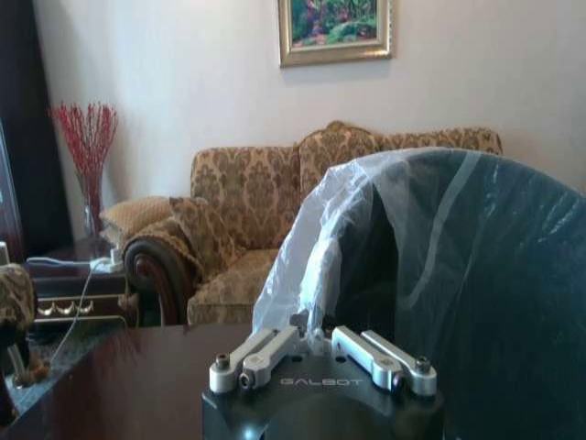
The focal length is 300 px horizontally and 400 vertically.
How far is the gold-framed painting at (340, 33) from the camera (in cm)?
212.9
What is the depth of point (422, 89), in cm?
215.0
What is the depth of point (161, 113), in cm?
228.4
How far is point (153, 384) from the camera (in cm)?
77.8
